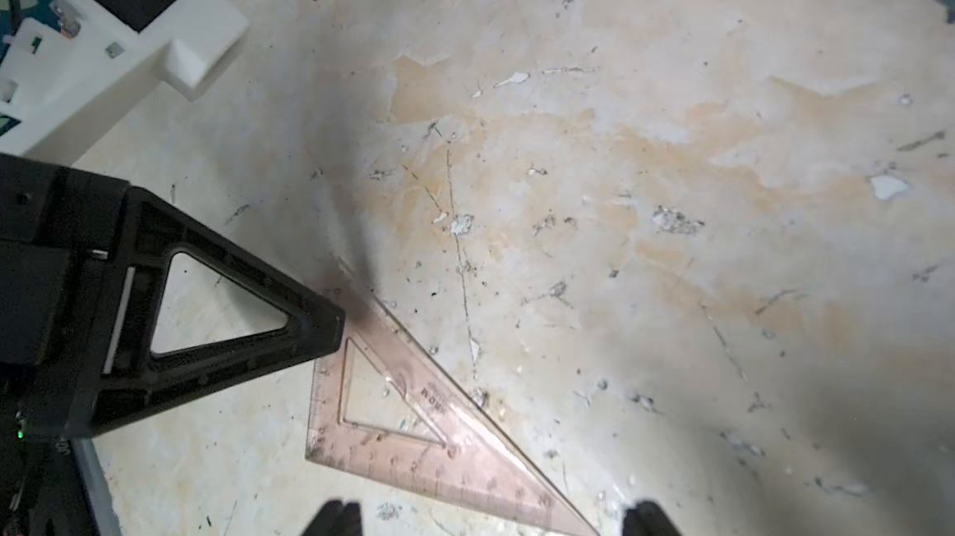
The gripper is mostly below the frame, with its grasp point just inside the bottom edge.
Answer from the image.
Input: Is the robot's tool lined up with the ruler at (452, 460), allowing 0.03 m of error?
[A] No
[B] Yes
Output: [A] No
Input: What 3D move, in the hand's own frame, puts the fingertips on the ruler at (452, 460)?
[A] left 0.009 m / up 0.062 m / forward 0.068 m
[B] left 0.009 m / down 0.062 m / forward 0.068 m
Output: [B] left 0.009 m / down 0.062 m / forward 0.068 m
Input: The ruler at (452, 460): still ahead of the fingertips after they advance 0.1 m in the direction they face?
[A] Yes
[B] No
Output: [B] No
